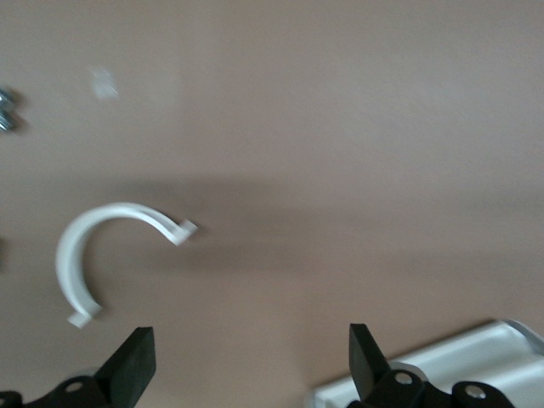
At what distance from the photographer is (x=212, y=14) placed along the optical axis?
35.7cm

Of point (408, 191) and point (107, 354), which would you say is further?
point (107, 354)

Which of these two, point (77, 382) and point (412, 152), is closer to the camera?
point (77, 382)

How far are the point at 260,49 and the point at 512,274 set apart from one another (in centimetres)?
40.1

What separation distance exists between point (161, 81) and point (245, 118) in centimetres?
10.3

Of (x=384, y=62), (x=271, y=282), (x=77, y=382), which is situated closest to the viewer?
(x=77, y=382)

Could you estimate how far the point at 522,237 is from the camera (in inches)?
15.32

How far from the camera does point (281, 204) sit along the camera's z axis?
0.394 meters

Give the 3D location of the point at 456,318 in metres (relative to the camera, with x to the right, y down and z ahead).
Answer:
(0.230, 0.140, 0.412)

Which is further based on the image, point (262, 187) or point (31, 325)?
point (31, 325)

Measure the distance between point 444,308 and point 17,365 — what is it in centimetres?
57.8

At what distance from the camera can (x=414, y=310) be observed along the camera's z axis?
1.353 ft

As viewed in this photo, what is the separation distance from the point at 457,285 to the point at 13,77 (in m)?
0.583

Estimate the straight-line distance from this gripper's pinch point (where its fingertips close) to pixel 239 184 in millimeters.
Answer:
247

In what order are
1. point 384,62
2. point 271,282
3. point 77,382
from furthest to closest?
point 271,282 > point 384,62 > point 77,382

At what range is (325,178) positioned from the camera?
386 millimetres

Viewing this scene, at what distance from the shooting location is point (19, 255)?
0.421 meters

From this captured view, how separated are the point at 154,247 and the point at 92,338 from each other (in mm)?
161

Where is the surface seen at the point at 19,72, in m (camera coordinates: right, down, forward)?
(-0.295, -0.156, 0.377)

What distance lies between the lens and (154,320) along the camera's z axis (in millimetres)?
430

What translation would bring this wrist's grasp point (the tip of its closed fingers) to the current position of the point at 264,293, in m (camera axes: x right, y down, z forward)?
(-0.002, 0.047, 0.253)

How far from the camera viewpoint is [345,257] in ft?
1.324

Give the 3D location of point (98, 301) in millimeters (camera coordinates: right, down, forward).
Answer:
(-232, 123, 429)

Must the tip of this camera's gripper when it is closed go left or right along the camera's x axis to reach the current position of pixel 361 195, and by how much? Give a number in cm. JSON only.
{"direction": "right", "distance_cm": 11.3}

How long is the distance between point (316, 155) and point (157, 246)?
225 millimetres

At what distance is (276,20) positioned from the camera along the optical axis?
0.356 meters

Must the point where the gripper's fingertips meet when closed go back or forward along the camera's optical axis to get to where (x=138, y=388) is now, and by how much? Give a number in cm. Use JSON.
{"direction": "back", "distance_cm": 3.2}
